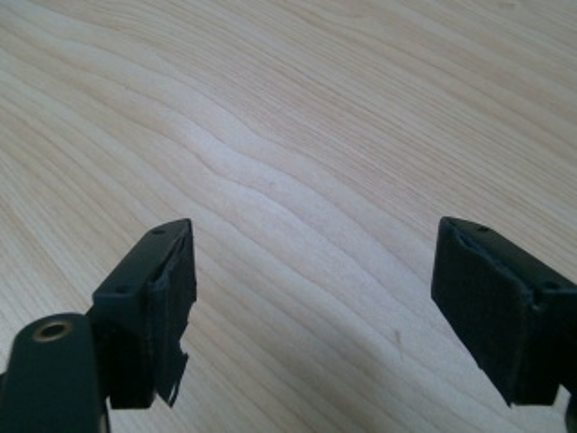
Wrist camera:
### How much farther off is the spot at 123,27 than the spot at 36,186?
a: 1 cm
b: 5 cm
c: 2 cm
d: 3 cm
b

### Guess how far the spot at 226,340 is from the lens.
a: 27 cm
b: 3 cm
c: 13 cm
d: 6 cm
c

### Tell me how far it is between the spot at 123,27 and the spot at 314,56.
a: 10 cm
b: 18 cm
a

